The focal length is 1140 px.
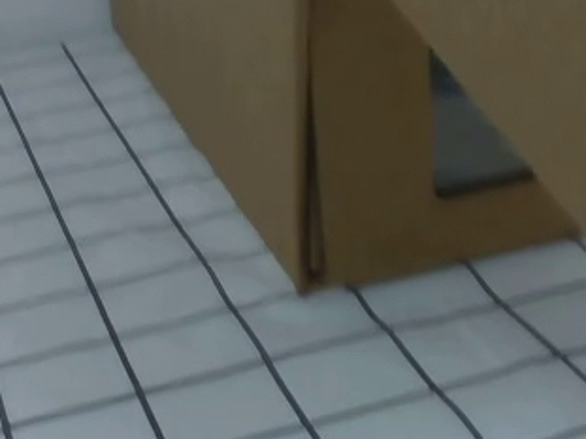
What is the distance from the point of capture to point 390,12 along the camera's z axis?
419 mm

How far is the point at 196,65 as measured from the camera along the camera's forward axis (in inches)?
22.18

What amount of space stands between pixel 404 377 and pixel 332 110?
0.336 feet

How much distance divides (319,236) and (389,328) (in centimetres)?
4.7

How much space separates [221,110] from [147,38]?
0.477 feet

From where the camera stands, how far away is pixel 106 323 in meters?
0.456

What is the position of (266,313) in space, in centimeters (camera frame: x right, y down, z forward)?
(-1.0, 3.7, 45.4)

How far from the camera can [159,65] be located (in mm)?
647

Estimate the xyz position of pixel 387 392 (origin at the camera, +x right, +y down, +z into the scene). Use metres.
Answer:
(0.033, 0.061, 0.403)

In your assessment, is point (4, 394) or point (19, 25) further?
point (19, 25)

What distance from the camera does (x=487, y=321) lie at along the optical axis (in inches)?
17.36

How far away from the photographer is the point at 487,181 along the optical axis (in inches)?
18.34

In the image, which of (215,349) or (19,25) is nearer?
(215,349)

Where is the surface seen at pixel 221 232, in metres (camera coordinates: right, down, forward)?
(-0.032, 0.006, 0.517)

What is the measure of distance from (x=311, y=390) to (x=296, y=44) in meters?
0.124

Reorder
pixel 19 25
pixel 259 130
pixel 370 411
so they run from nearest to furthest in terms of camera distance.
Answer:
1. pixel 370 411
2. pixel 259 130
3. pixel 19 25

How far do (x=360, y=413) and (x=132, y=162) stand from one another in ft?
0.800

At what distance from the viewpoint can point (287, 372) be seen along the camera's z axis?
0.418 metres

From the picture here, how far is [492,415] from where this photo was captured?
1.276 ft

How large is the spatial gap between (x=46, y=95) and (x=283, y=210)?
27.0 centimetres

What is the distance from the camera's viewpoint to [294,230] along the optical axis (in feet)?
1.498

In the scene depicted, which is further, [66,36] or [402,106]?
[66,36]

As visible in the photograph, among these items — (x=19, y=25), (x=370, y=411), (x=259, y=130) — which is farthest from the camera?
(x=19, y=25)
